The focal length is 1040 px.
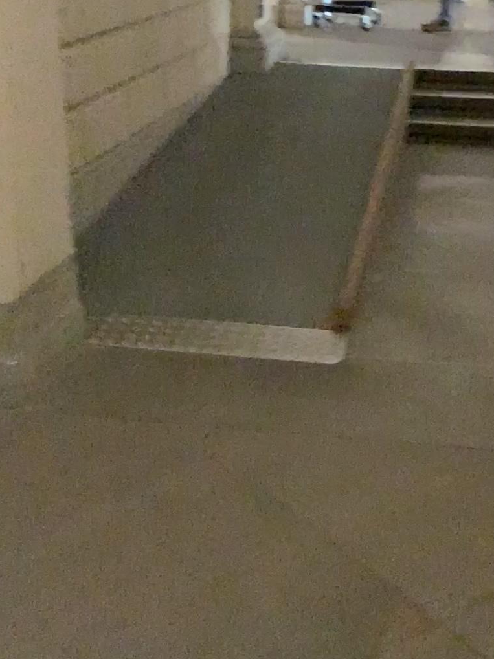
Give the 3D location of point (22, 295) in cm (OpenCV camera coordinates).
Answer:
(-71, -11, 336)

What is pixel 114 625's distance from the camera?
232 cm

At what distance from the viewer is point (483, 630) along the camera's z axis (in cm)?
228

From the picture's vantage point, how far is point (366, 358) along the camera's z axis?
3.62 m

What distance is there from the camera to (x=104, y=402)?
3.30m

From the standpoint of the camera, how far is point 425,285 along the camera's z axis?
425 cm

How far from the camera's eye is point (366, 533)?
2.63m

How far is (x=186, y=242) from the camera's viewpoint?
14.8ft

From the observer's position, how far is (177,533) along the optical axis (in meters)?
2.65

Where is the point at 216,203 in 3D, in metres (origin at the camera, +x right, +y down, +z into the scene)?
(-0.15, -0.60, 4.91)

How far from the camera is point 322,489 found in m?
2.83

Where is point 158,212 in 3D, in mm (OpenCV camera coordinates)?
(-410, -539, 4805)
